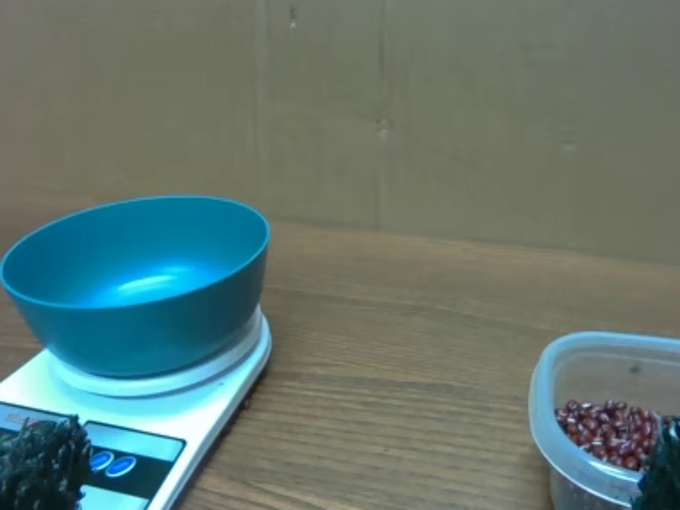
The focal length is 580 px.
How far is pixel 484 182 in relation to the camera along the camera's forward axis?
23.67 inches

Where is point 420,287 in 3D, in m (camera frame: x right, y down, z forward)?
(0.075, 0.030, 0.534)

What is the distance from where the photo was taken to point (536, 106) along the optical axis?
0.554 metres

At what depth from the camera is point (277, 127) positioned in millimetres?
652

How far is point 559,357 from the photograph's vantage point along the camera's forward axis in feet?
1.022

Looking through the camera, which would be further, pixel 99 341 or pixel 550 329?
pixel 550 329

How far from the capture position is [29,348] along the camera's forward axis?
0.460 metres

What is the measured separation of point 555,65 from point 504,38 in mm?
55

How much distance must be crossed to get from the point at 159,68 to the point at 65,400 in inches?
16.96

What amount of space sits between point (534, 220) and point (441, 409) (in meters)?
0.292

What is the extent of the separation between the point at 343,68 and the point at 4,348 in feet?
1.314

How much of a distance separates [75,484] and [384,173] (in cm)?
56.1

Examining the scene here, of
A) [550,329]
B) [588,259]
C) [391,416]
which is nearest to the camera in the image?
[391,416]

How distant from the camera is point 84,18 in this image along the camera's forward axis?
26.58 inches

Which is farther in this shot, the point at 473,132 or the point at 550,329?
the point at 473,132

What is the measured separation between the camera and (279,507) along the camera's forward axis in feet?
1.046

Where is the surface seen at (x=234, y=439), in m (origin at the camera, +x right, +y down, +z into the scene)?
(-0.065, 0.115, 0.366)

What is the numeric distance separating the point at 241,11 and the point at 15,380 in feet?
1.380

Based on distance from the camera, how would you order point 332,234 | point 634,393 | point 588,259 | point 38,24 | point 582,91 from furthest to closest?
point 38,24 > point 332,234 > point 588,259 > point 582,91 > point 634,393

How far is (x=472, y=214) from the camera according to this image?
2.036ft

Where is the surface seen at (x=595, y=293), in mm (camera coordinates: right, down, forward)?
(234, 35, 517)

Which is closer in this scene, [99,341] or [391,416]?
[99,341]

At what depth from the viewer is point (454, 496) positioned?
0.320 metres
